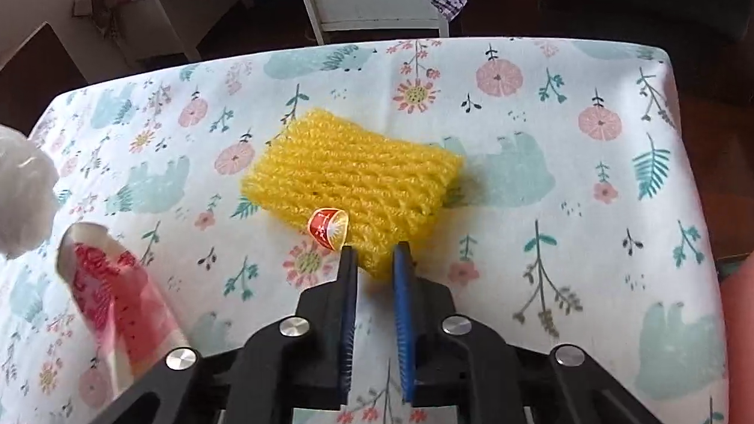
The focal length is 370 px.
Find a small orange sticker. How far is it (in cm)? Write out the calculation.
Position in the image: (329, 228)
Endpoints: (323, 247), (331, 208)
Span in pixels = sqrt((331 - 323)^2 + (247 - 208)^2) = 40 px
Real span ≈ 1.5 cm
Distance from the camera = focal length * real span / span in pixels = 370 * 1.5 / 40 = 13.9 cm
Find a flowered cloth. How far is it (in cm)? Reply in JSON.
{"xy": [582, 184], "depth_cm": 13.6}
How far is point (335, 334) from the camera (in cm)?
8.0
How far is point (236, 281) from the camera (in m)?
0.14
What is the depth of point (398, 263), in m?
0.11
